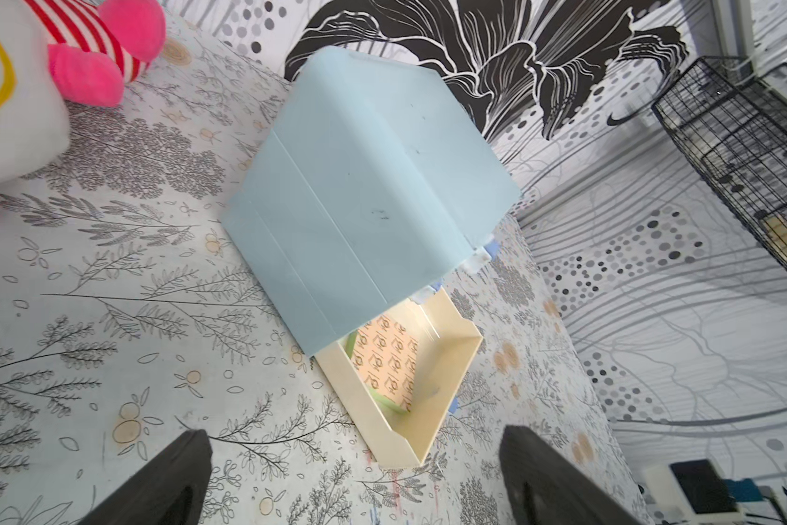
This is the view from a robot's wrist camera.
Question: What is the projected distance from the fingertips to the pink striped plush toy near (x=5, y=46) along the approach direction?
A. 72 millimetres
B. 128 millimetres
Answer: B

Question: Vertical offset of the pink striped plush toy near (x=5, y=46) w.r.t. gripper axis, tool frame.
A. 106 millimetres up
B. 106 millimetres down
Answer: A

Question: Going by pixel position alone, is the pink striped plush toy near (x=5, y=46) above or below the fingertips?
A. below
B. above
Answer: B

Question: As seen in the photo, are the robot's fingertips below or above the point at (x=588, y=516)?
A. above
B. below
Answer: A

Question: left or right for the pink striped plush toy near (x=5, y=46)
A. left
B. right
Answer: A

